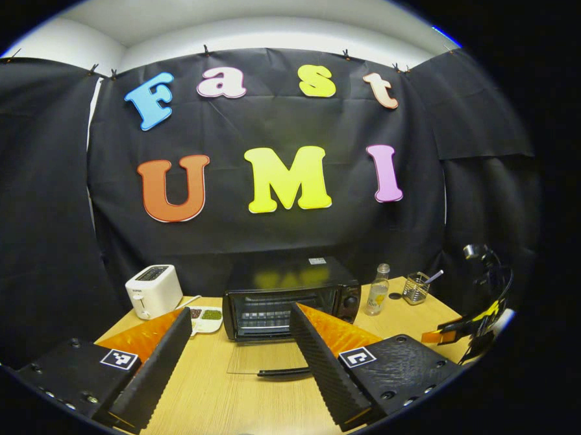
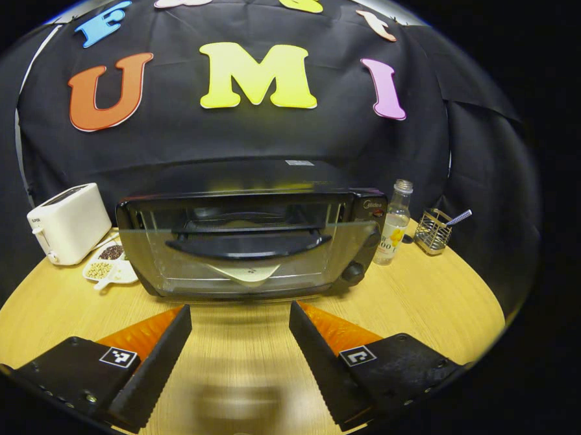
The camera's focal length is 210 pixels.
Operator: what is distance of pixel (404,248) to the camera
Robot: about 0.426 m
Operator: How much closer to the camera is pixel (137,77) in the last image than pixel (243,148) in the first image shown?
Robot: 0.436 m
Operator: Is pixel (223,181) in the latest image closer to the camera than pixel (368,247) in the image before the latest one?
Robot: yep
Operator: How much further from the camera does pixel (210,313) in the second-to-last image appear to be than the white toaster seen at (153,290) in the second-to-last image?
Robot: about 0.088 m
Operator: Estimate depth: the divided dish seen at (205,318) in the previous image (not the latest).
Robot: about 0.484 m
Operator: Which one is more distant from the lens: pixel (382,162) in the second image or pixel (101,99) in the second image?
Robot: pixel (382,162) in the second image
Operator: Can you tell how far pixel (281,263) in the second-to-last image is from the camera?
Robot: about 0.573 m
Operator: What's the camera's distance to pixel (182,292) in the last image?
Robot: about 0.228 m
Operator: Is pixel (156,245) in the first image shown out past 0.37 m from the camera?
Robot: yep
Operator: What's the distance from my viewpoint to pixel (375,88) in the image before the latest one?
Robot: about 0.824 m
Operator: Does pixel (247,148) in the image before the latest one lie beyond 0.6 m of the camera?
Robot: yep
